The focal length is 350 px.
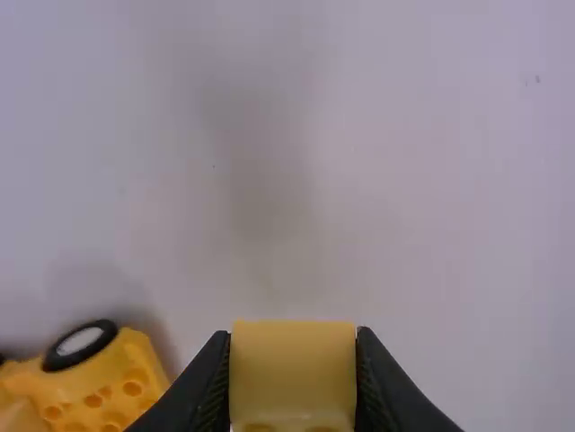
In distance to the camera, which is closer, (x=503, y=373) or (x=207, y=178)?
(x=207, y=178)

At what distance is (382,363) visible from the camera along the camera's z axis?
2.83 inches

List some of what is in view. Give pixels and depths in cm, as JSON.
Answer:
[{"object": "yellow block", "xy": [292, 369], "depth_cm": 8.5}]

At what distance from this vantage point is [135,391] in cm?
14.1

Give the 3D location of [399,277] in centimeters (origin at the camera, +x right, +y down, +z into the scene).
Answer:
(5.2, 2.7, 16.5)

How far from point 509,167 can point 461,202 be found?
2.6 cm

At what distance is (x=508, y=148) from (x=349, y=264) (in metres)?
0.086

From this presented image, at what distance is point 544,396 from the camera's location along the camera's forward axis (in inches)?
7.76

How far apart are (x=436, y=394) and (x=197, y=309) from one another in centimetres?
13.5

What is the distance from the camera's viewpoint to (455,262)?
0.166 meters

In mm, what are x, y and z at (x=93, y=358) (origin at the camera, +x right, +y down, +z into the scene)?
(-72, 51, 130)

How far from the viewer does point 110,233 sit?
0.467ft

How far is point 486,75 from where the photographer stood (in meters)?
0.143

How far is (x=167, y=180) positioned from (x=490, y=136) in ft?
0.449

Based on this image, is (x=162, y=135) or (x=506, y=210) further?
(x=506, y=210)

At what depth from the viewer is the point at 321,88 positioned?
5.39 inches

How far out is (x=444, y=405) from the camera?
0.190m

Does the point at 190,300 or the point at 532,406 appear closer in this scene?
the point at 190,300
